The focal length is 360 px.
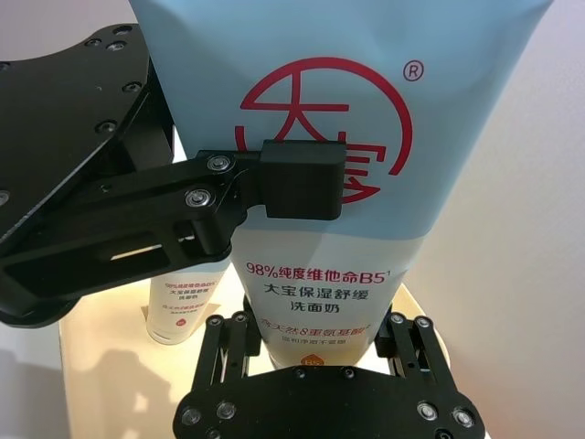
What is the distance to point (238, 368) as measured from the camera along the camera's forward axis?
132mm

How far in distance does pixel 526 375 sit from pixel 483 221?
0.476ft

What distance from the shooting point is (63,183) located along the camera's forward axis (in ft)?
0.224

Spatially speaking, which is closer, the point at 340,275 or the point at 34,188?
the point at 34,188

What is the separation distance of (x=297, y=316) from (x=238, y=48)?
0.087 m

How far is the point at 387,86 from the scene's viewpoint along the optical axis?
6.8cm

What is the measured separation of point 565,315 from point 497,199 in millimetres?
112

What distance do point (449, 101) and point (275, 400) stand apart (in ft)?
0.314

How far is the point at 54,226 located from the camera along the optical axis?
65mm

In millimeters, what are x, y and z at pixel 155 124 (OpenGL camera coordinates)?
(-37, 25, -95)

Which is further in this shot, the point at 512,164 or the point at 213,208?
the point at 512,164

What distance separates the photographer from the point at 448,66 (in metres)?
0.066

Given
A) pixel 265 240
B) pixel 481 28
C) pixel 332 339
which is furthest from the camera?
pixel 332 339

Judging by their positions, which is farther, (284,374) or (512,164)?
(512,164)

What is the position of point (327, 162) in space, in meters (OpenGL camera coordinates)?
(0.007, 0.012, -0.074)

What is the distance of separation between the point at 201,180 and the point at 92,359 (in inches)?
12.66

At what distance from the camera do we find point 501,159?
0.331 metres

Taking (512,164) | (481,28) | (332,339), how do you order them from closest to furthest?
(481,28), (332,339), (512,164)

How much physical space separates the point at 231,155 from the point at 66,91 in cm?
4.6

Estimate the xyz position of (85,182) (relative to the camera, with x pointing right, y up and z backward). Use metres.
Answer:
(-0.042, 0.008, -0.073)

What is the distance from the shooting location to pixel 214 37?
0.216 ft

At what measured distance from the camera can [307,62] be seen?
2.60 inches

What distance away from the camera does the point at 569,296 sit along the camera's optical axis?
0.962 ft
